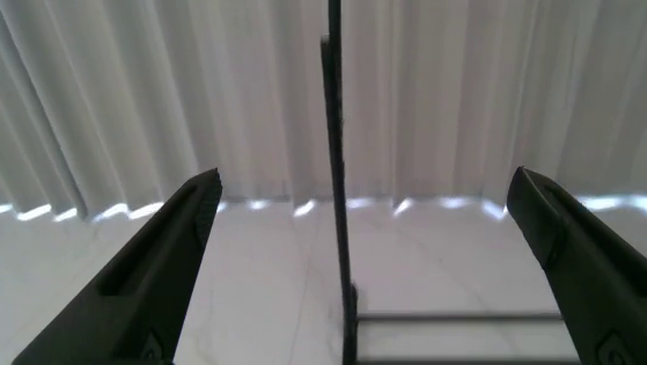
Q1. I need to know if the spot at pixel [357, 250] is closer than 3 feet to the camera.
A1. no

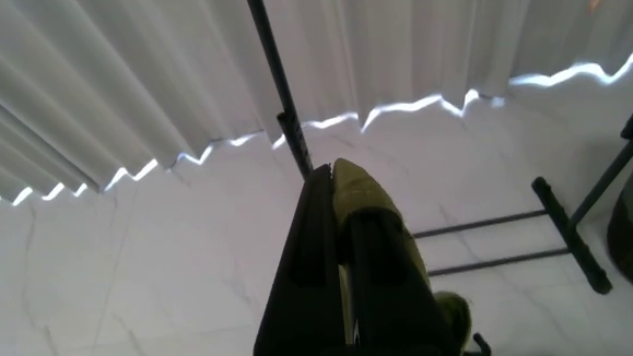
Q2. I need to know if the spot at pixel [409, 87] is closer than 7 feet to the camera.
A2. yes

